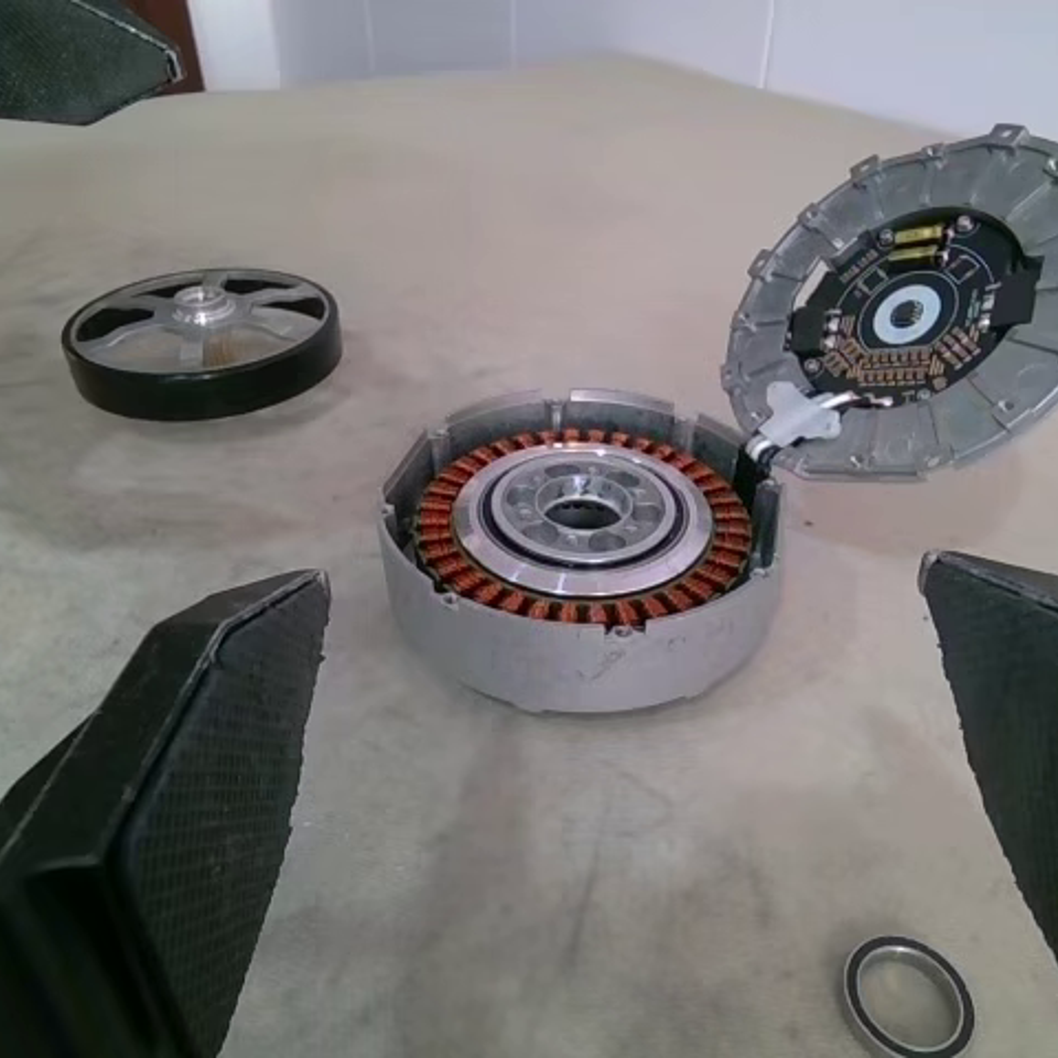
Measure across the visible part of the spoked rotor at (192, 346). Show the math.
Actual span: about 8.3 cm
Edge pixels: (66, 362), (337, 328)
Span in the image = sqrt((337 - 66)^2 + (362 - 328)^2) = 273 px
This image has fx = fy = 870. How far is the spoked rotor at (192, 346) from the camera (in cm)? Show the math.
Distance from the camera = focal length * actual span / span in the image = 870 * 8.3 / 273 = 26.5 cm
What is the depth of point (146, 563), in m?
0.211
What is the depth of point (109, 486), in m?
0.238
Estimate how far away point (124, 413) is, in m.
0.267
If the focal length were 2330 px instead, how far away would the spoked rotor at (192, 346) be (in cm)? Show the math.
Distance from the camera = focal length * actual span / span in the image = 2330 * 8.3 / 273 = 70.8 cm
